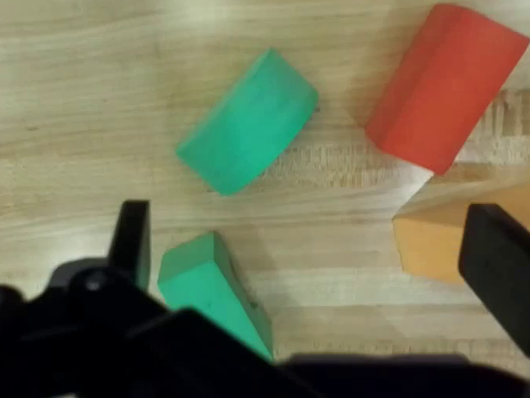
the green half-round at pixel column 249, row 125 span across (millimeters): 40
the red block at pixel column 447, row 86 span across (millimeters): 48
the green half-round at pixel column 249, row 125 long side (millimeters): 76
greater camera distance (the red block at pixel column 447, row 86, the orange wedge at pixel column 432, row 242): orange wedge
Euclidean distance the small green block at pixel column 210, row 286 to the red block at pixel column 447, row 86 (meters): 0.160
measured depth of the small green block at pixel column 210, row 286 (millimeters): 318
